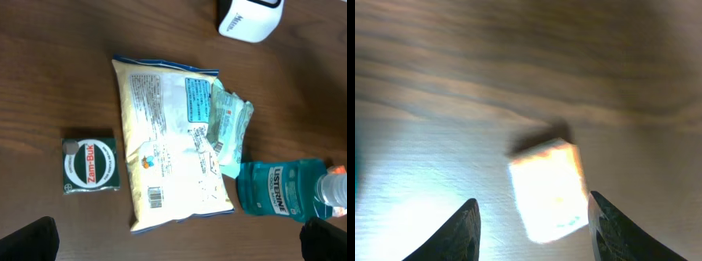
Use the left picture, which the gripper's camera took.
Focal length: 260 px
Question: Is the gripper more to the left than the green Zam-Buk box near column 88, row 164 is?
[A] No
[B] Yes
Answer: [A]

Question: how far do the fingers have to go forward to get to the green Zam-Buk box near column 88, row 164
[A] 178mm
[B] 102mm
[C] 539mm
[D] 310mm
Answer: [A]

